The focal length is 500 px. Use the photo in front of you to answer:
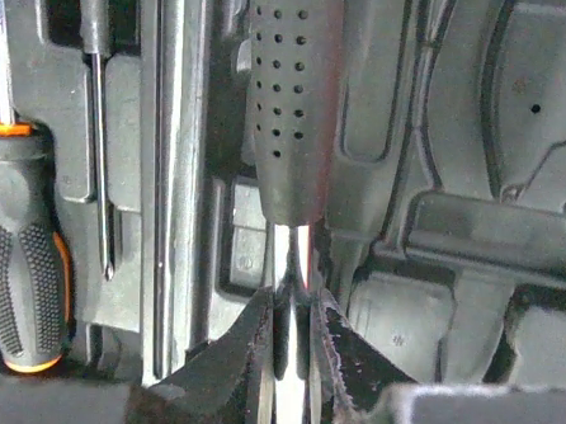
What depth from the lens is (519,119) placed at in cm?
14.0

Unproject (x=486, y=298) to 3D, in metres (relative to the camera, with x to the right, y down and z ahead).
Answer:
(0.068, 0.029, 0.161)

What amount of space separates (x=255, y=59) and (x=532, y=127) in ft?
0.27

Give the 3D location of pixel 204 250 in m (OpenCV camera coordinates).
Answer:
(-0.026, 0.013, 0.168)

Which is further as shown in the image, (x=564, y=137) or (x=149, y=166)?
(x=149, y=166)

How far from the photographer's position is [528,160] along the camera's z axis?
0.469 ft

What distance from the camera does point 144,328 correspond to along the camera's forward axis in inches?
7.14

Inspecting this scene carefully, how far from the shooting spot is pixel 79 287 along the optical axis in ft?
0.65

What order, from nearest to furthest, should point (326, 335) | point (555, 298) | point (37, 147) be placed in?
point (326, 335) → point (555, 298) → point (37, 147)

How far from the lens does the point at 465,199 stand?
159mm

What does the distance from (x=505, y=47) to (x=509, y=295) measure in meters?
0.08

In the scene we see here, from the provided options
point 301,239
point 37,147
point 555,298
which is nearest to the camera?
point 301,239

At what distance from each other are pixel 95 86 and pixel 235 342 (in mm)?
105

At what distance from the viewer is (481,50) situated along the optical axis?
0.457ft

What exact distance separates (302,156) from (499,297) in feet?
0.30

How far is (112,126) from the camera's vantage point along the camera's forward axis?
0.17m

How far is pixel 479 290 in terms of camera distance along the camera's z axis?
0.16 meters

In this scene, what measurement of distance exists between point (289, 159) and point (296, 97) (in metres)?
0.01

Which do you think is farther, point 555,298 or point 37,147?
point 37,147

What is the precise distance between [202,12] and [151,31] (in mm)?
17

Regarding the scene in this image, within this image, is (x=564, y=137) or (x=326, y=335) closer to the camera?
(x=326, y=335)

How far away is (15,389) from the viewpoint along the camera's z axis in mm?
34

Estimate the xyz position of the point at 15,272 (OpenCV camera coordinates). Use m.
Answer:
(-0.096, 0.022, 0.179)
